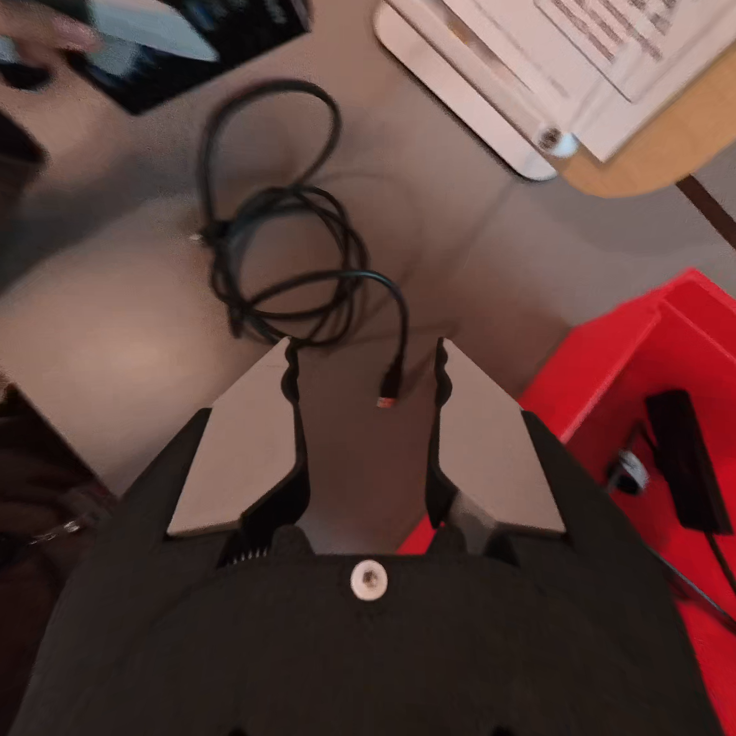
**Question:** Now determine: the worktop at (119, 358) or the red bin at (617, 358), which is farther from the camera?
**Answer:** The worktop.

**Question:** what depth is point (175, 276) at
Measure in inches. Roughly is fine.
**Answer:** 11 in.

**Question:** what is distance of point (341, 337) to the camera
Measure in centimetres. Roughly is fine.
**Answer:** 28 cm.

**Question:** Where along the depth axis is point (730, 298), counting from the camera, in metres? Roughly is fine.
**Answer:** 0.19 m.

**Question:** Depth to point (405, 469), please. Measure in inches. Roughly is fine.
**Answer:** 11 in.

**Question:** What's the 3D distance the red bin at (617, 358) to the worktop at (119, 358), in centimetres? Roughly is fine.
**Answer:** 37 cm.

